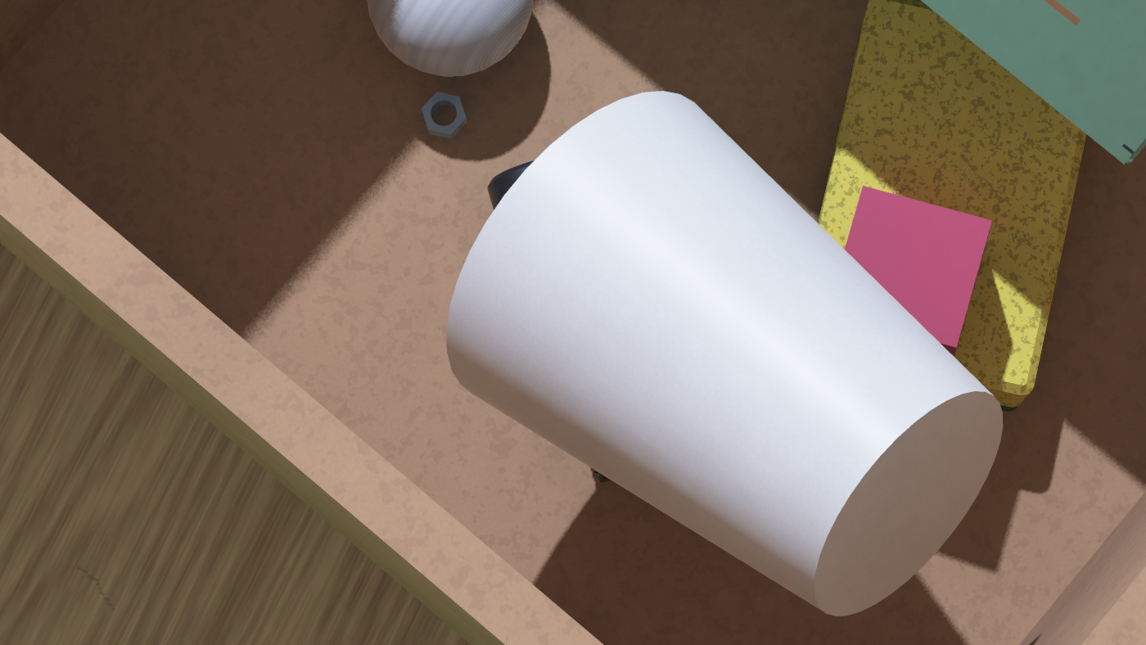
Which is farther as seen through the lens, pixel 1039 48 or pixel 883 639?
pixel 883 639

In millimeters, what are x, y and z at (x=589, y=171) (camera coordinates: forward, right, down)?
(681, 4, -32)

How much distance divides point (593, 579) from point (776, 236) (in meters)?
0.128

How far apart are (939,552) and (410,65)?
17.0 centimetres

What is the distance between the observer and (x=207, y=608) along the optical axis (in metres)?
0.774

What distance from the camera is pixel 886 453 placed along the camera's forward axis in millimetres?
648

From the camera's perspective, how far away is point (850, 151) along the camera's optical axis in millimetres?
757

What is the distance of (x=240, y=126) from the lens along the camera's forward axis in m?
0.790

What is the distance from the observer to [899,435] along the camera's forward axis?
64.8 cm

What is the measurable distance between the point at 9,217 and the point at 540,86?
0.204m

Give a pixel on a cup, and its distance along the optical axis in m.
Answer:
(720, 356), 0.661 m

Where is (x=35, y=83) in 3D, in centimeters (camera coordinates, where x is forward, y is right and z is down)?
(79.2, -13.1, -5.8)

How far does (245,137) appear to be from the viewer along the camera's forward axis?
78.9cm

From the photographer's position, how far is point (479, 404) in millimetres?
778

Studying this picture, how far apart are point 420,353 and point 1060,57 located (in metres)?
0.179

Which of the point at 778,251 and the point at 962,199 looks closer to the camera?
the point at 778,251

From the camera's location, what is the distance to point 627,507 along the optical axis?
2.538 ft

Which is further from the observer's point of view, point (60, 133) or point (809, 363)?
point (60, 133)
